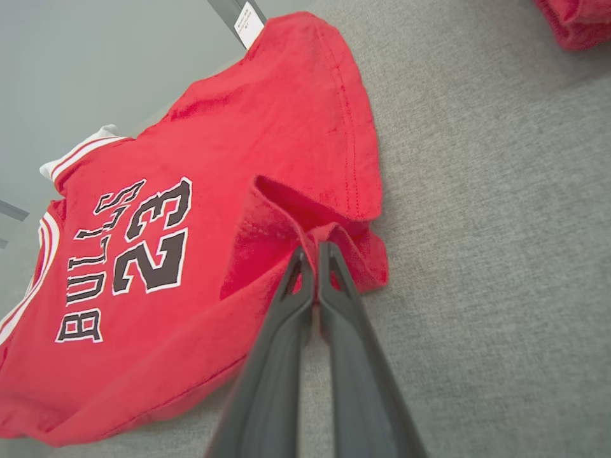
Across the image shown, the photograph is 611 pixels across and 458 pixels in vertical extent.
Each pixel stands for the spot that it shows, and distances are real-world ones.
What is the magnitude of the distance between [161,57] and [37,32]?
0.242m

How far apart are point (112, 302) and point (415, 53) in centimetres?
27.2

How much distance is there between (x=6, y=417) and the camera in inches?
9.01

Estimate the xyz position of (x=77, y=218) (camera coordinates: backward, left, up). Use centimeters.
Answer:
(-32.9, 24.4, 1.1)

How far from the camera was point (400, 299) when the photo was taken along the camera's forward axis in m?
0.133

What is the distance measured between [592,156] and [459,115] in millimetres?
58

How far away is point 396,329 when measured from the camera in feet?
0.425

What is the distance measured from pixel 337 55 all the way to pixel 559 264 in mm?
189

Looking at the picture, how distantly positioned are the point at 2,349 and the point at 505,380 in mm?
433

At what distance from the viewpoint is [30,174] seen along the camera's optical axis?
91.8cm

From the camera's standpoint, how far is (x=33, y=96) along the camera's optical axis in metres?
0.711

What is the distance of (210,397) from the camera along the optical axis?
163mm

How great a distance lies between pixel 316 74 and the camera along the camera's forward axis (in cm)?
21.9

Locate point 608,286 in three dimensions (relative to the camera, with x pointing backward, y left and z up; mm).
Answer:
(-101, -101, -19)

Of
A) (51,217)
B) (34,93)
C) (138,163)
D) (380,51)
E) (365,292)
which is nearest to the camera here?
(365,292)

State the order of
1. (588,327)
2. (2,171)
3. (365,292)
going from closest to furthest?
(588,327) < (365,292) < (2,171)

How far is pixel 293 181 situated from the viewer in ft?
0.604

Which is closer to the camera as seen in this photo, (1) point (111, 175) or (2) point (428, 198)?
(2) point (428, 198)

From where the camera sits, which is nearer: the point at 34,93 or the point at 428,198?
the point at 428,198

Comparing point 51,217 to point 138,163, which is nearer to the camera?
point 138,163

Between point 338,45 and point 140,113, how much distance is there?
70.8 centimetres

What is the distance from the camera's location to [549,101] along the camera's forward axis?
136mm

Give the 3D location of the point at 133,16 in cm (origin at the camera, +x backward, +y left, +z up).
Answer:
(-59.4, 33.6, 41.6)
